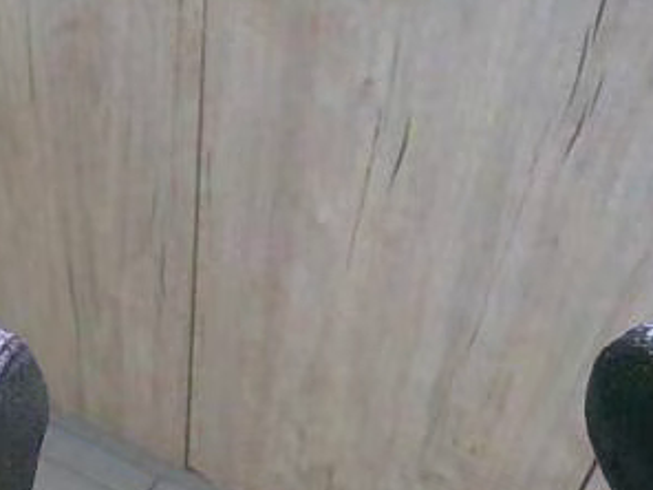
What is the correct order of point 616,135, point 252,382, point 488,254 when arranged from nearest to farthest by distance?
point 616,135, point 488,254, point 252,382

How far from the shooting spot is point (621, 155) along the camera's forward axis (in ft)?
2.07

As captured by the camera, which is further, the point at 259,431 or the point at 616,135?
the point at 259,431

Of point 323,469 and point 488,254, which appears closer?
point 488,254

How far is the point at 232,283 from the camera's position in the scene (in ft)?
2.86

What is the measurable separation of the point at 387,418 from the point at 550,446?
157 mm

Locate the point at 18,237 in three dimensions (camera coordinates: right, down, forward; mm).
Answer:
(-350, -8, 987)

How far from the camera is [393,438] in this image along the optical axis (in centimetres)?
89.4

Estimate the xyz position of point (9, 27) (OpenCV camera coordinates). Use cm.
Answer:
(-29.8, -20.3, 82.3)

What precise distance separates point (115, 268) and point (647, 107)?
55.6 centimetres

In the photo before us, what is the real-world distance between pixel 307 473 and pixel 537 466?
10.65 inches

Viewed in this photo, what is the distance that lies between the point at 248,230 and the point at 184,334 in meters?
0.18

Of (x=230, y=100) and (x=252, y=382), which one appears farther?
(x=252, y=382)

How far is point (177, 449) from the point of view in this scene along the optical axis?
108.4 cm

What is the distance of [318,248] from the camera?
0.80 metres

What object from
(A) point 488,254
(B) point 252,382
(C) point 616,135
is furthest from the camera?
(B) point 252,382

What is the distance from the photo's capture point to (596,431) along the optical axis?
104 millimetres

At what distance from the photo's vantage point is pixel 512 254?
71.4 cm

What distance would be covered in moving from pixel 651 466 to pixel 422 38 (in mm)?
580

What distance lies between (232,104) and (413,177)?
0.540ft

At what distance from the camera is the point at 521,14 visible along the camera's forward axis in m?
0.61

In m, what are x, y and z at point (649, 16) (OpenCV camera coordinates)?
(0.195, -0.138, 0.576)

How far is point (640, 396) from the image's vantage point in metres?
0.10
